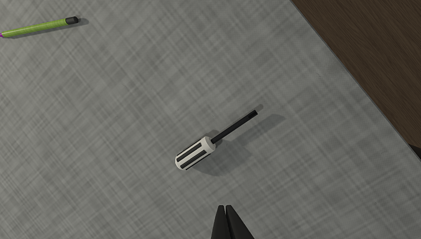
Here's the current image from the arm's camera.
Between the point at (409,237) and the pen at (40,27), which is nearer the lens? The point at (409,237)
From this vantage point, how far off is the screwdriver at (206,145)? A rough figure will do. Don't use digits. Twenty-five centimetres
What's farther from the viewpoint: the point at (115,139) or the point at (307,140)? The point at (115,139)
